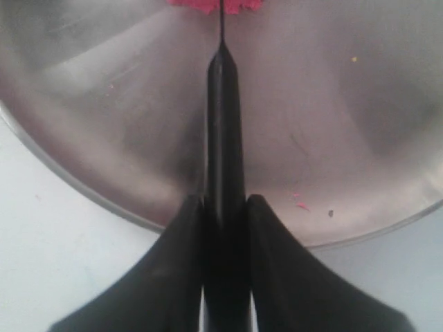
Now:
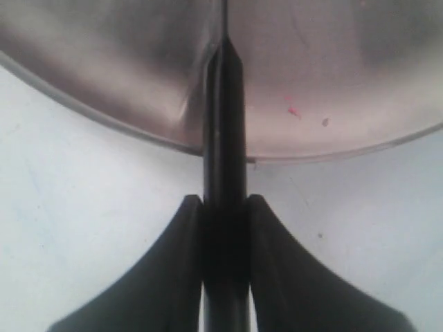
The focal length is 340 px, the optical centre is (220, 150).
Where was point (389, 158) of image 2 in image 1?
[397, 250]
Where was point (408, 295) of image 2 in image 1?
out of view
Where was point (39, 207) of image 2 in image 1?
hidden
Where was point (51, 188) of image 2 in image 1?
hidden
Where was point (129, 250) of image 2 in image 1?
out of view
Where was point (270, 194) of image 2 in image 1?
hidden
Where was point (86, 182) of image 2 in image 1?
hidden
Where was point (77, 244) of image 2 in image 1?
out of view
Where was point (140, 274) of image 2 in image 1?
on the gripper
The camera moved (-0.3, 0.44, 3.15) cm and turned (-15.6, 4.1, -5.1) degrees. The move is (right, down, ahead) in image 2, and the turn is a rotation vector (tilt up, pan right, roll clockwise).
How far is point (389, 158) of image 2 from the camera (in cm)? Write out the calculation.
Same point in image 1: (397, 250)
Lens distortion: small
Corrected for the turn = (397, 250) rotated by (15.6, -4.1, 5.1) degrees = (355, 166)
Parallax in x = 355 - 389 = -34 px
Pixels from centre = 355 - 220 = 135 px
Depth = (focal length × move right - pixels from centre × move ahead) / parallax = (340 × (-0.3) - 135 × 3.15) / (-34) = (-102 - 425.25) / (-34) = -527.25 / (-34) = 15.5 cm
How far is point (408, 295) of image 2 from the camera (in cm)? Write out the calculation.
Same point in image 1: out of view, so can't triangulate
Depth ≈ 18.5 cm
